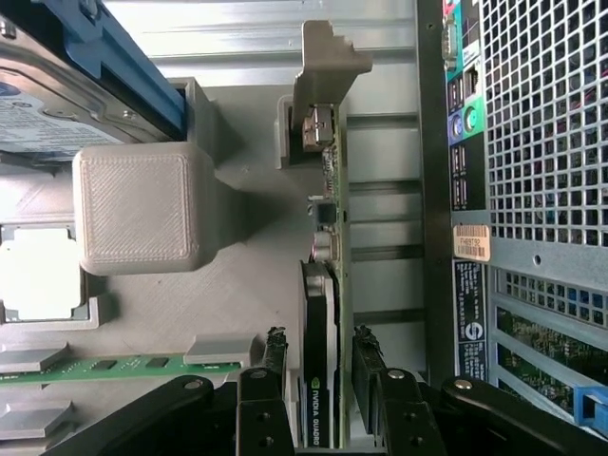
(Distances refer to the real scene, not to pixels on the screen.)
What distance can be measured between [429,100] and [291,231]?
10.9 cm

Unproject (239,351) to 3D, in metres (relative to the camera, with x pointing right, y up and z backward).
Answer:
(-0.034, -0.065, -0.202)

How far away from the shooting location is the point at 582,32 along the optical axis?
11.4 centimetres

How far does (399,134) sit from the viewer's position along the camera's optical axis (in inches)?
8.91

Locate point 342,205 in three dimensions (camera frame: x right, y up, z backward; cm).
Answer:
(1.5, 1.0, -14.3)

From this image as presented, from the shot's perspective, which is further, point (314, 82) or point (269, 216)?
point (269, 216)

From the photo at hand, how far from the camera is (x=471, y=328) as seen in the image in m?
0.214

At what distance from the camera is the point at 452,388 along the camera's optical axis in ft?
0.321

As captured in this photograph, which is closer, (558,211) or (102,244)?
(102,244)

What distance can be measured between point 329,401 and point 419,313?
0.102 meters

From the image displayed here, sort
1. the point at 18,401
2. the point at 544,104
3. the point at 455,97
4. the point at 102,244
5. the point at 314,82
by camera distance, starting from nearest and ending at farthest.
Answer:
the point at 102,244 → the point at 314,82 → the point at 544,104 → the point at 455,97 → the point at 18,401

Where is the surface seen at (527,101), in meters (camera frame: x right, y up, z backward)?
(0.086, 0.050, -0.142)

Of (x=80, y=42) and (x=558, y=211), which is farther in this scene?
(x=558, y=211)

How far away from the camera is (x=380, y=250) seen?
22.8cm

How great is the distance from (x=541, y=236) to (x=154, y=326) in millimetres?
203

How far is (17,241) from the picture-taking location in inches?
7.93

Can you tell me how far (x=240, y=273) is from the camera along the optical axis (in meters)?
0.222

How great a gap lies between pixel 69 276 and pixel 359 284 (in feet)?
0.538

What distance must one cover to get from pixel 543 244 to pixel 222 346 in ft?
0.541

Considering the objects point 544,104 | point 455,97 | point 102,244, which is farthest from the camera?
point 455,97

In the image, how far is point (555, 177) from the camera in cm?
12.9

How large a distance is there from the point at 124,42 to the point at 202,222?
0.073m

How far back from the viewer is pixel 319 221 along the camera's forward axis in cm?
15.2
